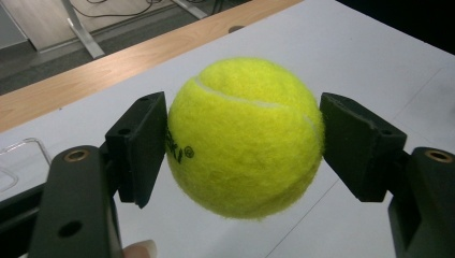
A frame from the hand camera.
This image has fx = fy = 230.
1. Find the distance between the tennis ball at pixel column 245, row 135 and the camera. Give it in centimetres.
About 6.6 centimetres from the camera.
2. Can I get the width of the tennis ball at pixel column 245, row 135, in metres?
About 0.052 metres across.
